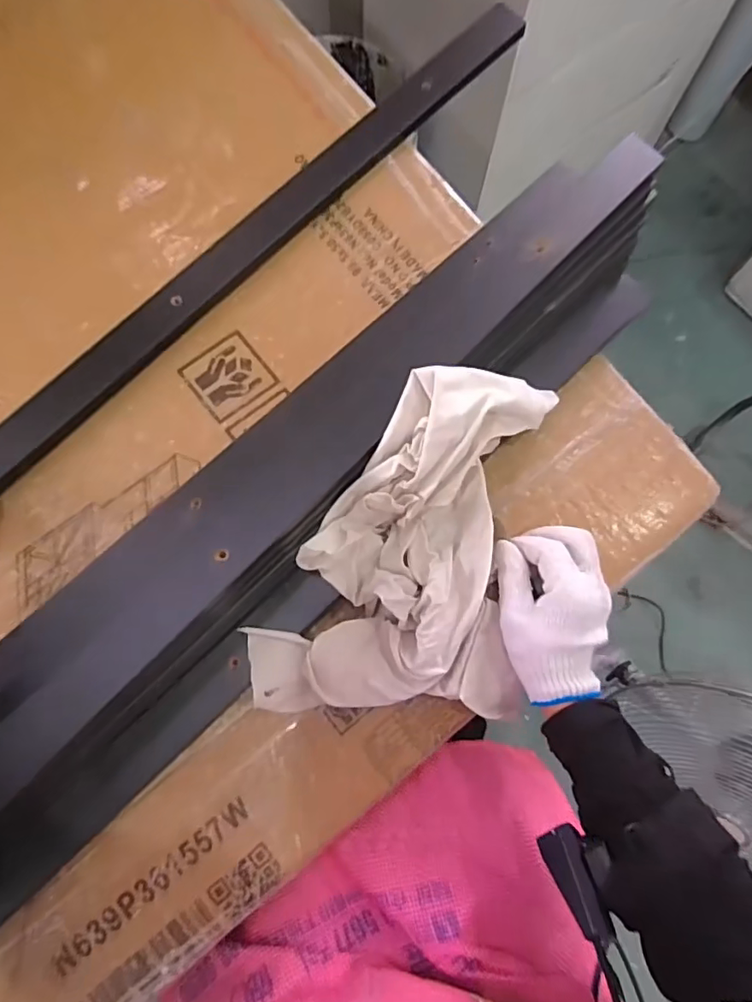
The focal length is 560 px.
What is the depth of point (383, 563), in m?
0.387
